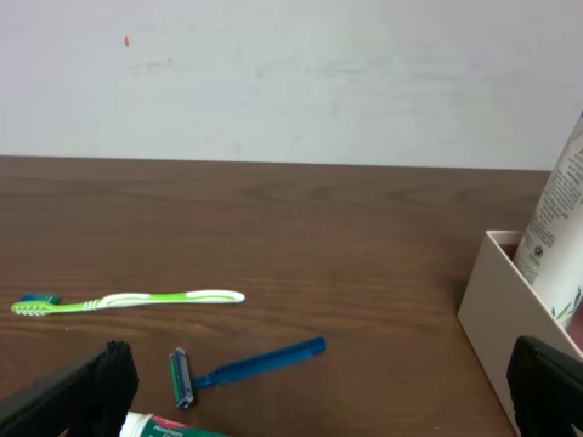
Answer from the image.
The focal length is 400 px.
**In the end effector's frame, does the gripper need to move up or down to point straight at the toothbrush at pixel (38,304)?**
down

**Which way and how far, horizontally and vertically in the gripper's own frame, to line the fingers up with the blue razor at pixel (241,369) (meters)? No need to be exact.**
left: 0.05 m, down: 0.15 m

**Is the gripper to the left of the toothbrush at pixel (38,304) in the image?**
nope

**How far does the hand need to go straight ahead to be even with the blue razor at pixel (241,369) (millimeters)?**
approx. 140 mm

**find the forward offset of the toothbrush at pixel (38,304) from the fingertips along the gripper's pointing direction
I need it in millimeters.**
approx. 193 mm

